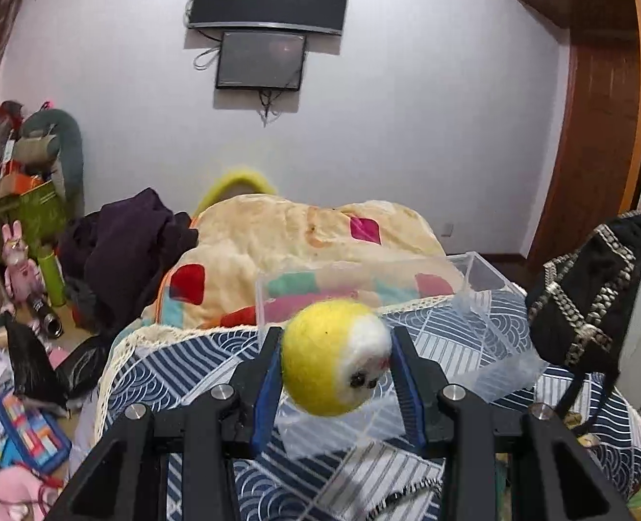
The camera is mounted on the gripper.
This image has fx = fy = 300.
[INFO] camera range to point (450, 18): 118.8 centimeters.
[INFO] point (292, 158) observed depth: 145.4 centimeters.
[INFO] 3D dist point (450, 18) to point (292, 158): 126.3 centimeters.
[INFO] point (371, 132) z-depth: 146.3 centimeters.
